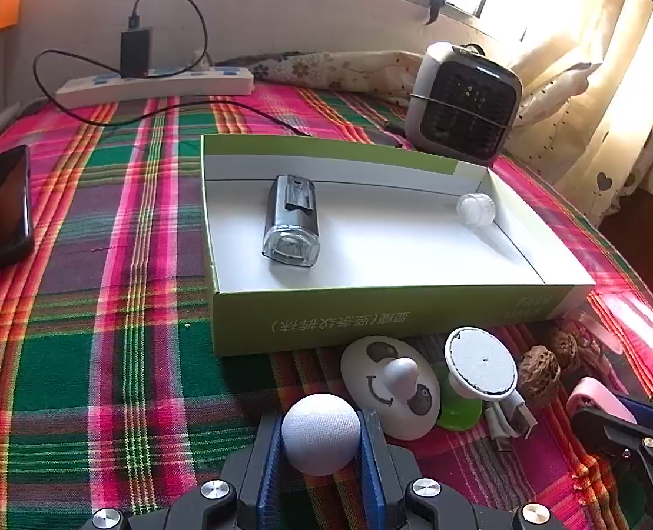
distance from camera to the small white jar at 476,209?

about 25.9 cm

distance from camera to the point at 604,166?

about 73.2 cm

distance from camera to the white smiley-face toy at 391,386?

about 12.0 cm

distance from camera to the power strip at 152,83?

about 37.0 cm

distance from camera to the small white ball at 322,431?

about 9.8 cm

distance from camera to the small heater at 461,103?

about 34.9 cm

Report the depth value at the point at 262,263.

about 18.3 cm

